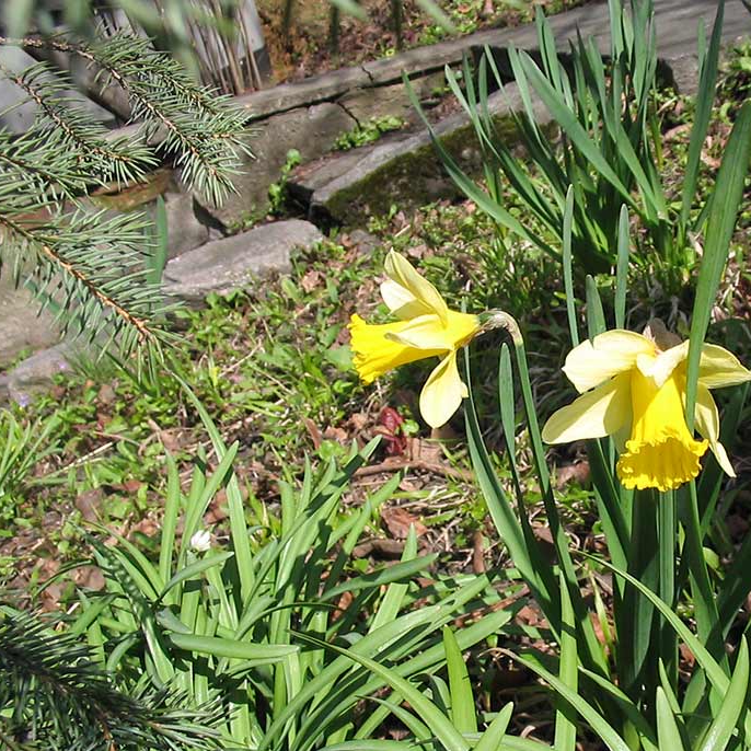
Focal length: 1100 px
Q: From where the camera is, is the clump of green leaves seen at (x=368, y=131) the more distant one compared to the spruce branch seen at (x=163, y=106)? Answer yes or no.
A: Yes.
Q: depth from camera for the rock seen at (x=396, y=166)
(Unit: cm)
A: 172.5cm.
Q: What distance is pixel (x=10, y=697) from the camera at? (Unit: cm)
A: 59.8cm.
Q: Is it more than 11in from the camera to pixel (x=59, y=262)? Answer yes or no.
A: Yes.
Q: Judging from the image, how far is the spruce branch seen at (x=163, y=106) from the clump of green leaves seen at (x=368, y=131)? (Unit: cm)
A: 135.0cm.
